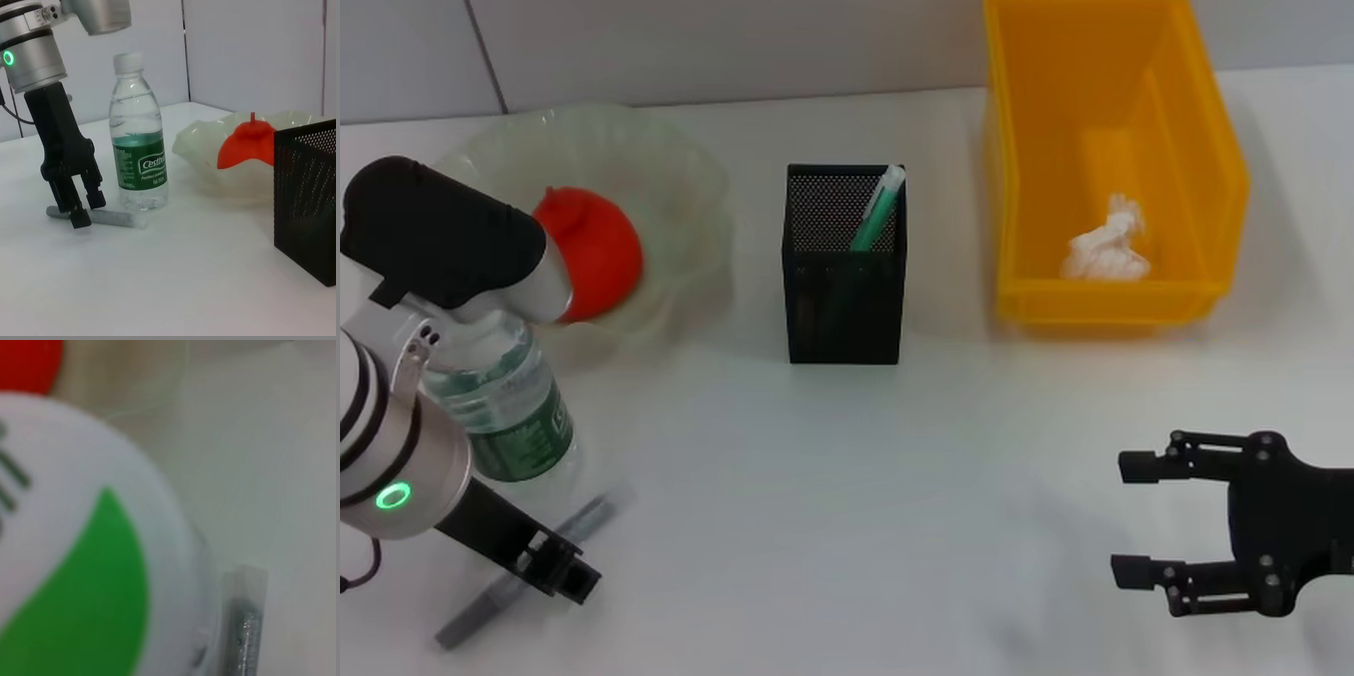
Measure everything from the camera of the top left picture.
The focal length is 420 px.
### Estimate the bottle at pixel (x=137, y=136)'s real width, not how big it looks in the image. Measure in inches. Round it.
~2 in

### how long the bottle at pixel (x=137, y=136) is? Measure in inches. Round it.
~7 in

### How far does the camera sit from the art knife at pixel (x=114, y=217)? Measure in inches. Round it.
~18 in

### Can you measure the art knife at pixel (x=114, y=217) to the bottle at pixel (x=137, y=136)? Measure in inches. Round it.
~4 in

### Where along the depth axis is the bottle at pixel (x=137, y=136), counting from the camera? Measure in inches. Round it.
~18 in

